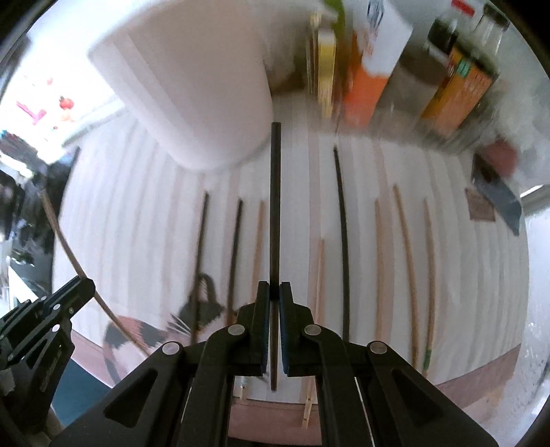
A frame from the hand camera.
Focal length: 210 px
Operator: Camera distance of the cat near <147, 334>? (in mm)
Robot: Roughly 182 mm from the viewpoint.
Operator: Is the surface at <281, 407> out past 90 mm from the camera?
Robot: Yep.
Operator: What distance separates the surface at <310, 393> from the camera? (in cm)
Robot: I'd say 15.8 cm.
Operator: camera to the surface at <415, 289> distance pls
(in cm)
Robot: About 17.3 cm from the camera.
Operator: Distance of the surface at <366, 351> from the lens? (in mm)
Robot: It's 66 mm away.
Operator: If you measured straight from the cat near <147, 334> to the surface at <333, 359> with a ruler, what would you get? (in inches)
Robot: It's about 8.7 in.
